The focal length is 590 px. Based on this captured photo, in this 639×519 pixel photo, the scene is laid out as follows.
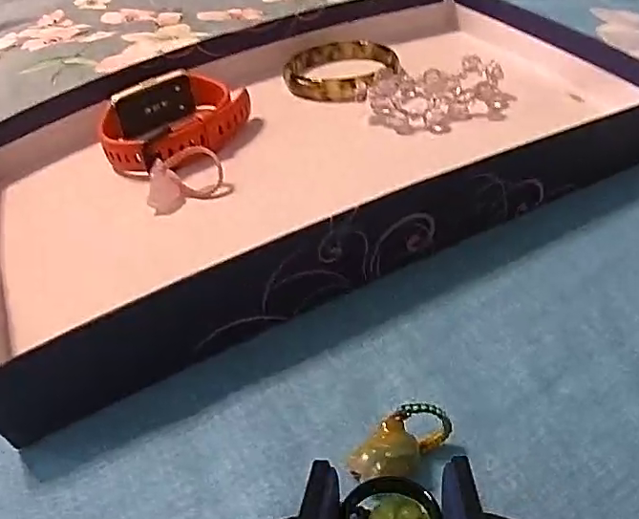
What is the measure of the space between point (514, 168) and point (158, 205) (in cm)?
13.6

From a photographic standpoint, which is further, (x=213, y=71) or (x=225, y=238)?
(x=213, y=71)

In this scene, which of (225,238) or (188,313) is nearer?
(188,313)

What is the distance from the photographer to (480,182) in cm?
18.4

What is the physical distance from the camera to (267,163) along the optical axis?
9.76 inches

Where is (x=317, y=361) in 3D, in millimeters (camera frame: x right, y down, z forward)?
(-1, 29, 167)

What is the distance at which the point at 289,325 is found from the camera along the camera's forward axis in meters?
0.178

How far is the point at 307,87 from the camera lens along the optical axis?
286 mm

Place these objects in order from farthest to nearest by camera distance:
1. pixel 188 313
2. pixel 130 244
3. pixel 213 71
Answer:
pixel 213 71, pixel 130 244, pixel 188 313

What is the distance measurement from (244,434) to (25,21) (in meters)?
0.809

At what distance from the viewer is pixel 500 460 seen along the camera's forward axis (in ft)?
0.444

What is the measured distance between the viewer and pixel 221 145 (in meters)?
0.260

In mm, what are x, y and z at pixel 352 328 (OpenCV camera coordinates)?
(10, 20, 174)

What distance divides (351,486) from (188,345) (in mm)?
62

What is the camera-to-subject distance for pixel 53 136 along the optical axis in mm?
281

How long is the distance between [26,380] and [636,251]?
0.198 meters

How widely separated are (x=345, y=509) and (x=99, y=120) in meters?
0.245

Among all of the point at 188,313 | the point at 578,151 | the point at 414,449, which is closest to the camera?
the point at 414,449

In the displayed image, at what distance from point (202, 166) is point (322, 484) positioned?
0.582ft

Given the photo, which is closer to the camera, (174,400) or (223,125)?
(174,400)

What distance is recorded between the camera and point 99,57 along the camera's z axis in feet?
1.736

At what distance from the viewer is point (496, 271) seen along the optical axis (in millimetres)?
185

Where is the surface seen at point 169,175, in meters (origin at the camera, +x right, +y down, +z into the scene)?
(-0.061, -0.035, 0.235)
